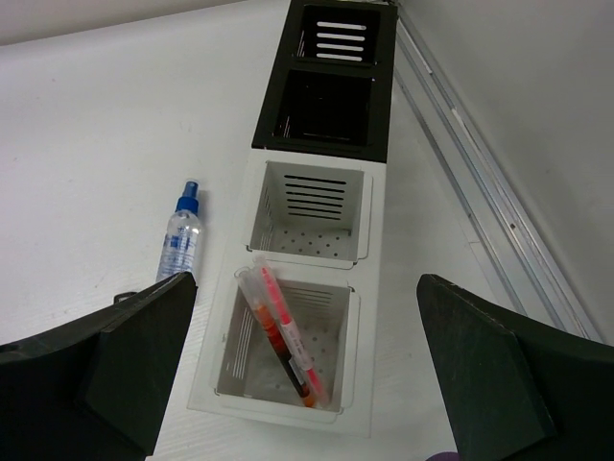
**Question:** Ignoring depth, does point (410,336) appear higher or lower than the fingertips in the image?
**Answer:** Lower.

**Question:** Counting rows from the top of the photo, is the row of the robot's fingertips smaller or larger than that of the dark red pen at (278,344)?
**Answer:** Smaller.

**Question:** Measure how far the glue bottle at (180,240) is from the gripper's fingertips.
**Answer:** Approx. 10.2in.

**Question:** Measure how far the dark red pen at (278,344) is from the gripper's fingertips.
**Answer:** Approx. 5.3in.

